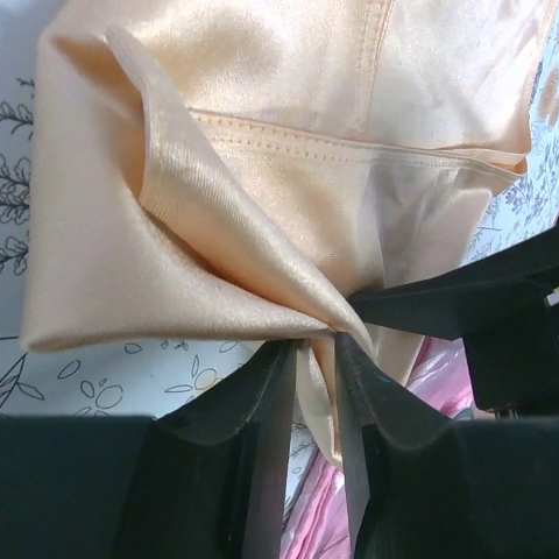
Measured along the approach axis, the fingertips are short of the gathered napkin located at (x=250, y=162) by 3.8 centimeters.
Relative to the end effector, the gathered napkin located at (x=250, y=162) falls on the left.
